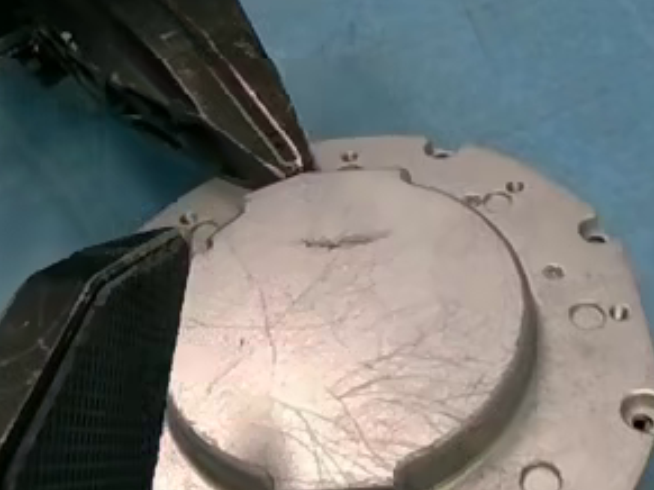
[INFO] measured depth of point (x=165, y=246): 4 inches
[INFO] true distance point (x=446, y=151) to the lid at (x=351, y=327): 2 inches
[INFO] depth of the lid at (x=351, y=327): 5 inches
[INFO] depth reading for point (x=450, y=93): 9 inches
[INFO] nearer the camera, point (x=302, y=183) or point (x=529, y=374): point (x=529, y=374)
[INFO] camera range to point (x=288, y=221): 6 inches
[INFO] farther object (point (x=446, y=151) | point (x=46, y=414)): point (x=446, y=151)
